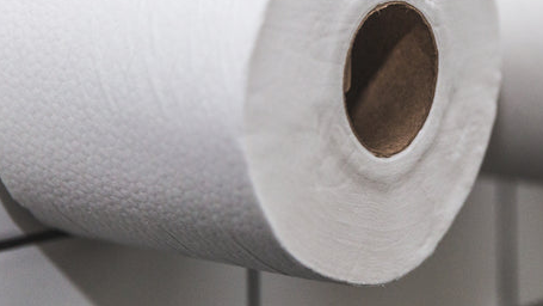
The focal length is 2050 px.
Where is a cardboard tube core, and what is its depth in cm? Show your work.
Position in the image: (390, 78)
Edge pixels: (381, 155), (399, 1)
Size in the image = √((399 − 381)² + (155 − 1)²) = 155 px
Real size ≈ 4.3 cm
Depth = focal length × real size ÷ size in the image = 2050 × 4.3 ÷ 155 = 56.9 cm
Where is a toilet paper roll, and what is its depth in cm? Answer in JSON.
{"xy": [245, 66], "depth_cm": 51.7}
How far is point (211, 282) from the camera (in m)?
0.673
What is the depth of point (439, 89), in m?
0.578
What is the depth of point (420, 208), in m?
0.575
